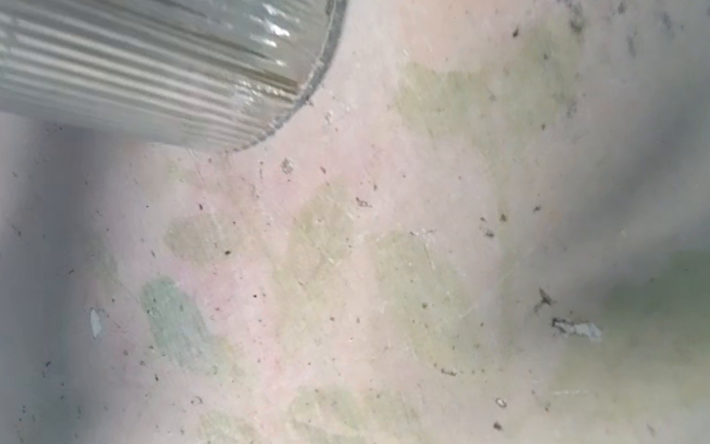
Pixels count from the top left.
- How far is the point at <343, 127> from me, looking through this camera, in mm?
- About 166 mm.
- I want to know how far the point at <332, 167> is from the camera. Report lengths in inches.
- About 6.7 in.
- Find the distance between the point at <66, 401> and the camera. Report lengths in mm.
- About 315 mm.
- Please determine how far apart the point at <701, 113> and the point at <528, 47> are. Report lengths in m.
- About 0.040 m.
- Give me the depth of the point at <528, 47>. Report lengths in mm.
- About 125 mm.
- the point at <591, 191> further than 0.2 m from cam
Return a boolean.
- False
